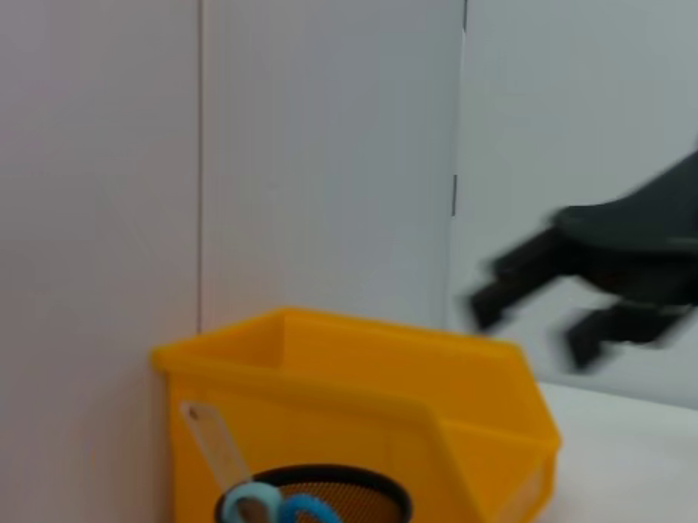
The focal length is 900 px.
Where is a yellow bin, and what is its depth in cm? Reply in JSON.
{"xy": [383, 372], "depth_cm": 62.4}
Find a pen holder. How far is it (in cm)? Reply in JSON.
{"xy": [374, 505], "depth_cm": 41.7}
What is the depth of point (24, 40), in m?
0.430
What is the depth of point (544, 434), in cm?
58.9
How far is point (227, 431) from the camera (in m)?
0.526
